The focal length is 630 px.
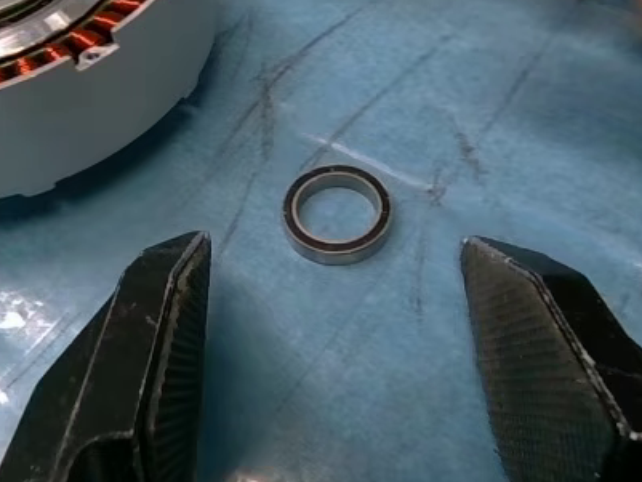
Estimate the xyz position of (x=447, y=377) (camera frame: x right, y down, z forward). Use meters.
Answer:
(0.019, 0.020, 0.100)

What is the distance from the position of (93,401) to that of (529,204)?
83 millimetres

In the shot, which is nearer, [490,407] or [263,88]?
[490,407]

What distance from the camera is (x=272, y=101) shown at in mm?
131

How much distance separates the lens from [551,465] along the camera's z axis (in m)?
0.078

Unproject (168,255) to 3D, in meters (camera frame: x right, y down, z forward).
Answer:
(-0.023, 0.002, 0.094)

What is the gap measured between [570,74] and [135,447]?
11.4 centimetres

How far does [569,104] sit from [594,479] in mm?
82

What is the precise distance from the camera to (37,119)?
3.83 inches

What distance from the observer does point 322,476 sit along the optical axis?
0.303 ft

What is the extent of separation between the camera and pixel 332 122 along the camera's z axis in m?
0.128

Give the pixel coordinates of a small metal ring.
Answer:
[338,213]

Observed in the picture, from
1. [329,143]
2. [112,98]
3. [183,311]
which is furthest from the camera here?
[329,143]

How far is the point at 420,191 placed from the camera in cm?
11.9

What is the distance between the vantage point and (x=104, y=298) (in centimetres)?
10.7

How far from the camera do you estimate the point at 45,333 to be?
10.4 centimetres

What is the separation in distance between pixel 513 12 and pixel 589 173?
1.85 inches

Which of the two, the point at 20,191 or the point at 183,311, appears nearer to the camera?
the point at 183,311
